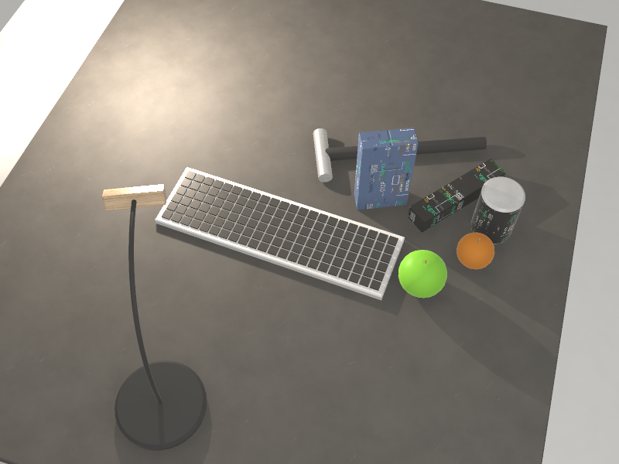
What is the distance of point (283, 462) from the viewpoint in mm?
1120

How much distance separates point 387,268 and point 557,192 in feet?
1.216

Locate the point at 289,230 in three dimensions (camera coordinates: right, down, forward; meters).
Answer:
(-0.035, -0.002, 1.324)

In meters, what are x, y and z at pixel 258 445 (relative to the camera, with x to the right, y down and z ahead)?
(-0.078, 0.327, 1.134)

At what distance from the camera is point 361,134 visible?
122.8 centimetres

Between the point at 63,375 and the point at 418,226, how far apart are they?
65.9 cm

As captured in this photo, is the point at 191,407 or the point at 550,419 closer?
the point at 191,407

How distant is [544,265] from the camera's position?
1300 millimetres

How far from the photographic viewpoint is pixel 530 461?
111.9 cm

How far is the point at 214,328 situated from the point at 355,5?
2.741 feet

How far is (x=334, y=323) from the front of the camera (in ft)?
4.076

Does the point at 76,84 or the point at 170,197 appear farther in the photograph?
the point at 76,84

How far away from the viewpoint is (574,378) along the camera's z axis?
188.8 centimetres

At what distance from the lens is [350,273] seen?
1278mm

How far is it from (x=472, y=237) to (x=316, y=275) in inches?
10.82

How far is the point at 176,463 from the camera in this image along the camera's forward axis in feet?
3.674

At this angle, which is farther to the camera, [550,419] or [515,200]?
[550,419]
